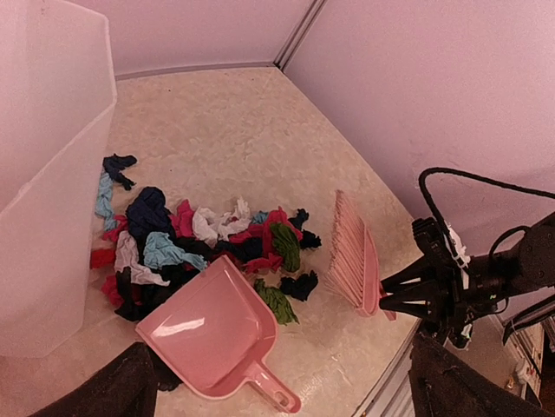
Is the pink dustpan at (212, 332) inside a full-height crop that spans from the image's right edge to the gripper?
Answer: no
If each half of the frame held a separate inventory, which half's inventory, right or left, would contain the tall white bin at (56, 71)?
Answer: left
